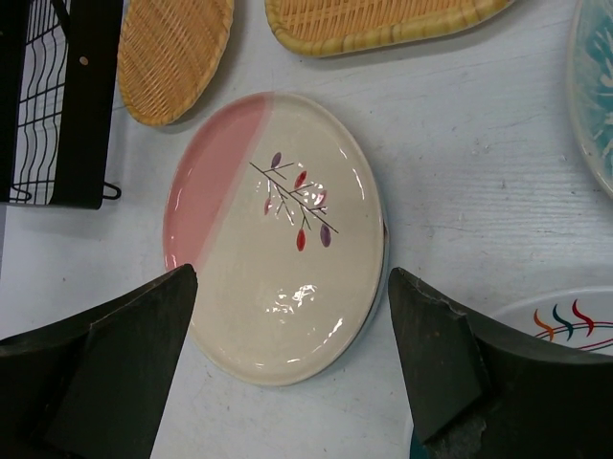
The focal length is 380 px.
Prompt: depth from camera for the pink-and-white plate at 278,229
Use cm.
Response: 26.7 centimetres

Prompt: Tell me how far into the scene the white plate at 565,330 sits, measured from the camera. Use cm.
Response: 17.1 centimetres

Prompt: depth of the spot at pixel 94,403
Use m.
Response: 0.079 metres

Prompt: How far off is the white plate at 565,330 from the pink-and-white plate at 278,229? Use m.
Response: 0.176 metres

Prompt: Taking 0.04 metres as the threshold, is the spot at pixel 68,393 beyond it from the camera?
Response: Yep

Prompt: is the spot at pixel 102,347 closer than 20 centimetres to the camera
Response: Yep

